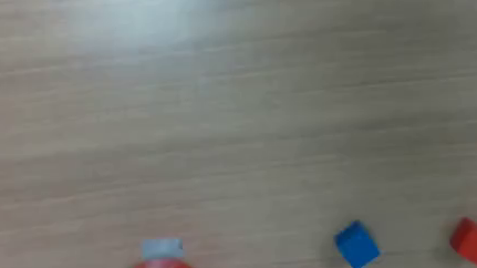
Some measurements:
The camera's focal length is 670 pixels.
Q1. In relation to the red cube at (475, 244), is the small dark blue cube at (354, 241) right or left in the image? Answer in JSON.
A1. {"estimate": "left"}

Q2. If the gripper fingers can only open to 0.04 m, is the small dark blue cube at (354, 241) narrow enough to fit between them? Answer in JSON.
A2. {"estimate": true}

